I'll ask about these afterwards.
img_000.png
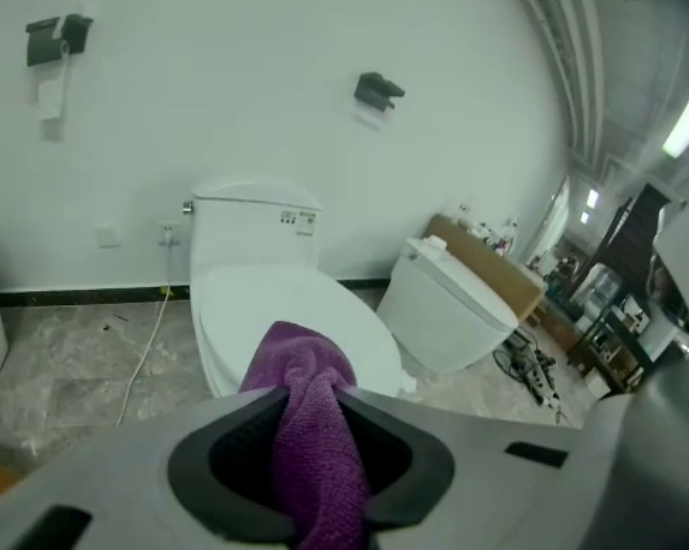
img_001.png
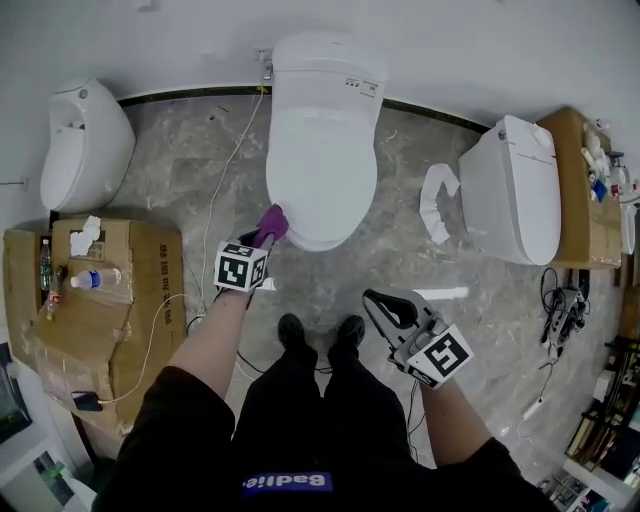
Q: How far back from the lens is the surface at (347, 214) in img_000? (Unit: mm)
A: 1076
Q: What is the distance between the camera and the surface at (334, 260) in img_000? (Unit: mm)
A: 1232
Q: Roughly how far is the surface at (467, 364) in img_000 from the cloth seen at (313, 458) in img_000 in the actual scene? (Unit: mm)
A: 1238
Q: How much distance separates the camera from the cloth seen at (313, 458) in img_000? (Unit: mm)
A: 69
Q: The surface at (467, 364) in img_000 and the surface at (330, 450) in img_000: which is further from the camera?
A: surface at (467, 364) in img_000
